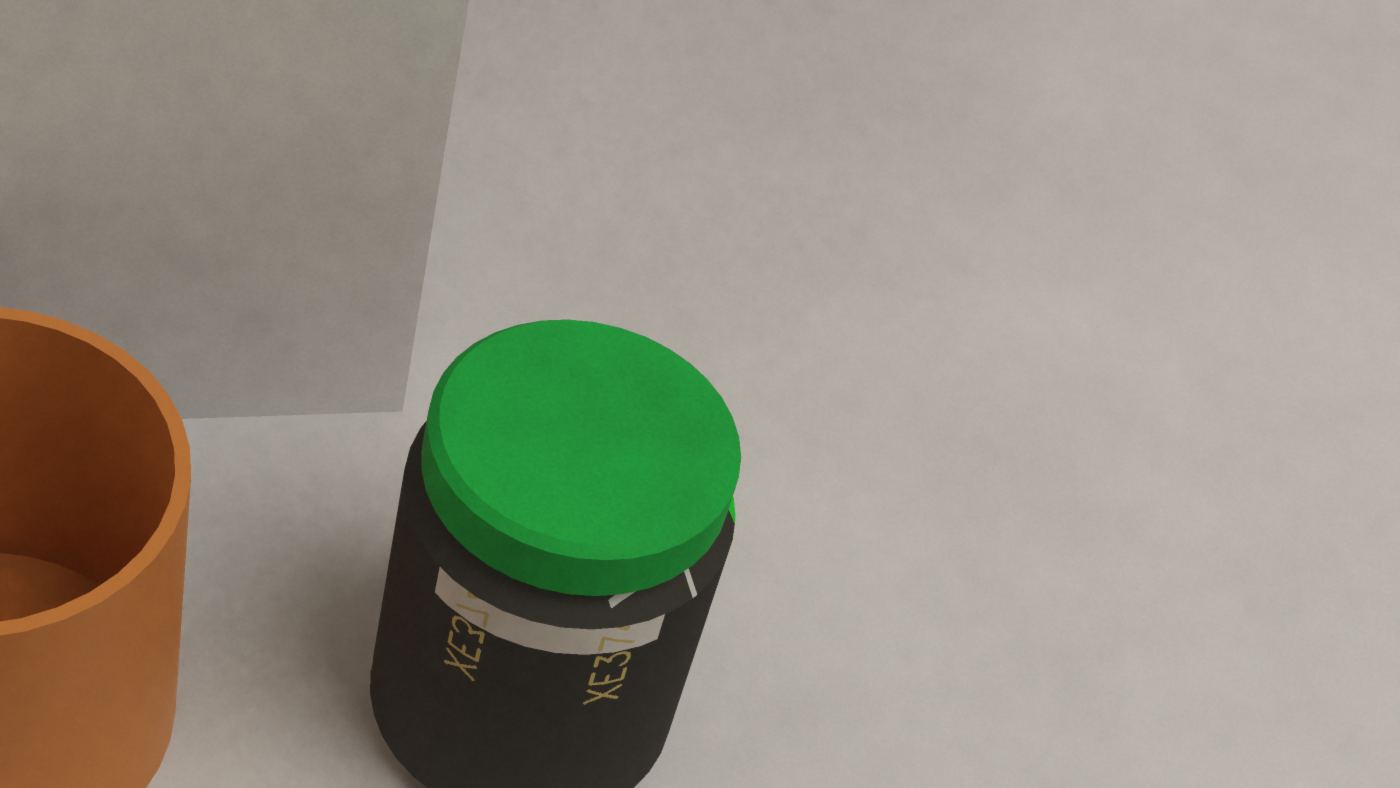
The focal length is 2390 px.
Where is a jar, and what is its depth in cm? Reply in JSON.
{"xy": [553, 560], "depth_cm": 44.4}
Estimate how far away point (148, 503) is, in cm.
48.9
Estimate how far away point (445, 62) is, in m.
0.501
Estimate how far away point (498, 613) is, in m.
0.455
